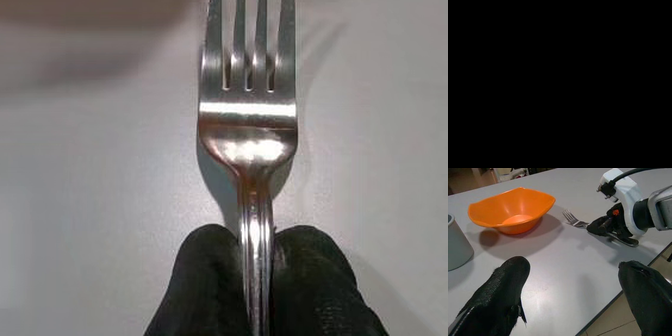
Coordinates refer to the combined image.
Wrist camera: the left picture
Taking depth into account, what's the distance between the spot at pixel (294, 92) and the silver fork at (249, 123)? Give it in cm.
1.3cm.
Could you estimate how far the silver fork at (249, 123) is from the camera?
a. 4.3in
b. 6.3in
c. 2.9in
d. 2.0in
a.
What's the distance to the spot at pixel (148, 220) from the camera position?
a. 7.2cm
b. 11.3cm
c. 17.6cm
b.
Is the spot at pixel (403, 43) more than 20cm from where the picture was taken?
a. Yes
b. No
b.
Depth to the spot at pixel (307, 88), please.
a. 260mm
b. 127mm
b.
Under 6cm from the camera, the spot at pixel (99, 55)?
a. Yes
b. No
b.
